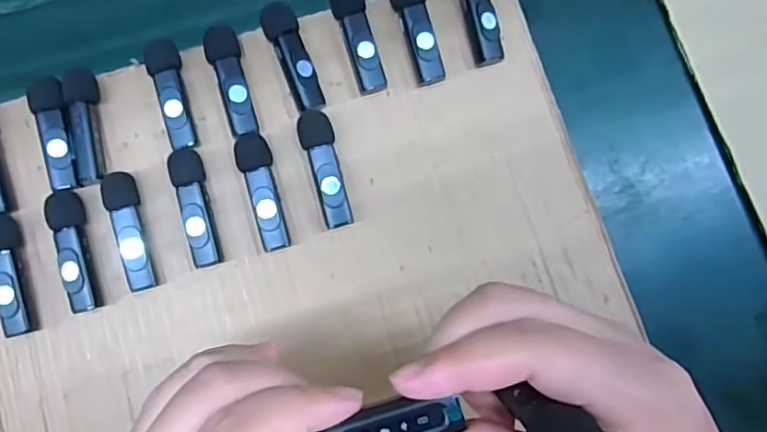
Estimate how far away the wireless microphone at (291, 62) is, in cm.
32.2
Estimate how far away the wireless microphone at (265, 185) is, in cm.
31.1
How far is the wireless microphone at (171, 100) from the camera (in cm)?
31.6
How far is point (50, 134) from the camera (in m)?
0.30
